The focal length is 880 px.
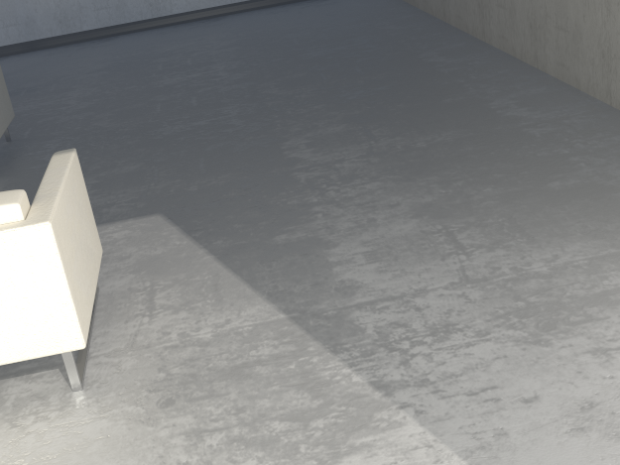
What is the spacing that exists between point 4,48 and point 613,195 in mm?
7700

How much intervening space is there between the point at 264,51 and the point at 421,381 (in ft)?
17.7

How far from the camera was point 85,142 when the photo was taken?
567cm

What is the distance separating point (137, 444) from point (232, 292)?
3.04ft

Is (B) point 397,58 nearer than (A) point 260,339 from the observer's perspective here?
No

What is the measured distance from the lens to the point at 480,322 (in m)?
2.85

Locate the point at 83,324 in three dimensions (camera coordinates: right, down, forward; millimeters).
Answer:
(-722, 294, 2773)

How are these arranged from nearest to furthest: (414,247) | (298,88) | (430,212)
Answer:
(414,247) → (430,212) → (298,88)

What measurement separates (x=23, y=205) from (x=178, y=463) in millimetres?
921

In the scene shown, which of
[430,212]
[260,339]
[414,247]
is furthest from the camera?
[430,212]

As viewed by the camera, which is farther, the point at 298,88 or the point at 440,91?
the point at 298,88

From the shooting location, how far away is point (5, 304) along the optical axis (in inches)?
104

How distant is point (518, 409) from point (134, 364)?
126 cm

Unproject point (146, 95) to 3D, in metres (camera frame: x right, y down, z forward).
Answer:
(-1.25, -1.04, 6.67)

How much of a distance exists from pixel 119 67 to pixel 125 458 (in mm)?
5968

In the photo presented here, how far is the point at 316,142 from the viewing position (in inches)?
193

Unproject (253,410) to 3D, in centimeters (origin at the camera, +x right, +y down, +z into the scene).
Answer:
(-17, 52, 256)

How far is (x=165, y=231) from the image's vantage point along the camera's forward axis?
400 centimetres

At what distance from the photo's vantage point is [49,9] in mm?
9461

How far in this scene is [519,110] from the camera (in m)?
4.89

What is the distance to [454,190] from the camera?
12.9 ft

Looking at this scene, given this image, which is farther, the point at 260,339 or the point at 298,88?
the point at 298,88

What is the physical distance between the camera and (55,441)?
8.40 feet
